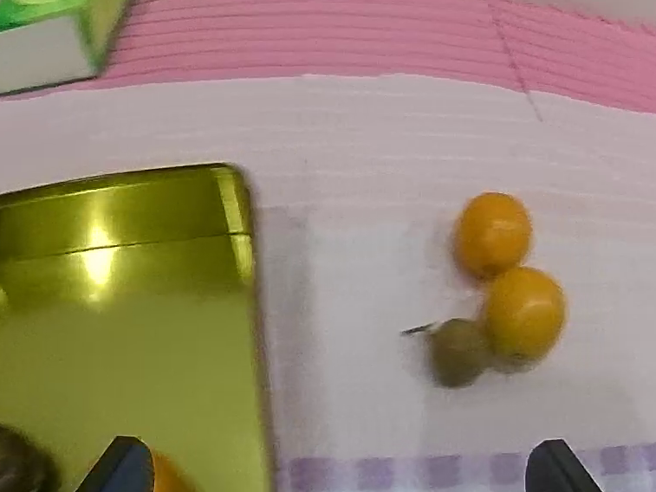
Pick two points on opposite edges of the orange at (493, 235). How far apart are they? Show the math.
Physical span ≈ 3.5 cm
Edge pixels: (454, 235), (530, 235)
Span in pixels = 530 - 454 = 76 px
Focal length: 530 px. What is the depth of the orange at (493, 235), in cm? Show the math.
Depth = focal length * physical span / span in pixels = 530 * 3.5 / 76 = 24.4 cm
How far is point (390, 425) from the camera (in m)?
0.205
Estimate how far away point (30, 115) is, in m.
0.314
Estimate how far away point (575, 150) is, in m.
0.299
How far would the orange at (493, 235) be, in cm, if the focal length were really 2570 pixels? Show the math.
Depth = focal length * physical span / span in pixels = 2570 * 3.5 / 76 = 118.4 cm
